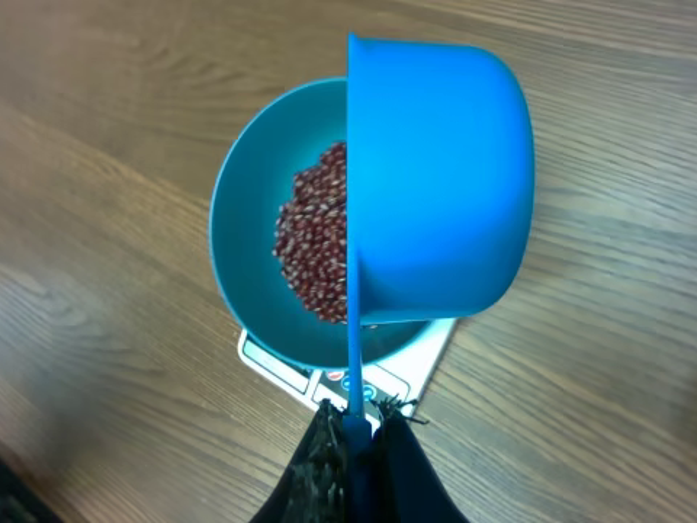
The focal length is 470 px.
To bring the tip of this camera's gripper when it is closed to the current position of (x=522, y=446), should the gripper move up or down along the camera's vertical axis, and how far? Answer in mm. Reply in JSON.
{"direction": "down", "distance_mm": 94}

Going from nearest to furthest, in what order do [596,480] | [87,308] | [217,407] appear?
[596,480] < [217,407] < [87,308]

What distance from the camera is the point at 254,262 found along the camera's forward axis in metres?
0.329

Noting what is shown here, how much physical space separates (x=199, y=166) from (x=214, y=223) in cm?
16.0

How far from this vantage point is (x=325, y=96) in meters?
0.287

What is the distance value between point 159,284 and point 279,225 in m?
0.181

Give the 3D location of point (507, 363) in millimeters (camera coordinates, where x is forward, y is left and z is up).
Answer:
(325, -112, -72)

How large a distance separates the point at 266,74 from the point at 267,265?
187mm

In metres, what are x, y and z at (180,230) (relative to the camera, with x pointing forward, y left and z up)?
(0.451, 0.157, 0.029)

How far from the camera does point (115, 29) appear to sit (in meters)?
0.498

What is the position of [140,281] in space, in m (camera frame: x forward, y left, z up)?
(0.471, 0.203, -0.019)

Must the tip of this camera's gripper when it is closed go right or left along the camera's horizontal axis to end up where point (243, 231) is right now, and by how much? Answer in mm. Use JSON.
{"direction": "left", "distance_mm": 76}

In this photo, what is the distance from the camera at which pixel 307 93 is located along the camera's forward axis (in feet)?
0.932

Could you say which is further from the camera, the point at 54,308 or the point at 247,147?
the point at 54,308

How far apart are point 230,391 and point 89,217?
24.4cm

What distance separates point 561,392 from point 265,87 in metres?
0.342

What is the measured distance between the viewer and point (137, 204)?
1.560ft

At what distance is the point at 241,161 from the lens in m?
0.310

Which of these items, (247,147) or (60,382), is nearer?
(247,147)

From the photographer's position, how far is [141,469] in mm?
462

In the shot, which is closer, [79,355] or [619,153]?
[619,153]

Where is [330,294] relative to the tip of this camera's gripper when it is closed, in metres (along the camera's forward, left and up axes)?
(0.228, 0.017, 0.012)

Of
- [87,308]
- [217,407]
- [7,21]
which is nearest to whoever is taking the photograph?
[217,407]

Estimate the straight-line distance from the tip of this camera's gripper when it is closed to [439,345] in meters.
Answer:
0.238

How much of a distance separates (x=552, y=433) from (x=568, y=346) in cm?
6.0

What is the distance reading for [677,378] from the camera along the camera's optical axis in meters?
0.282

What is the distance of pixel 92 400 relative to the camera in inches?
19.39
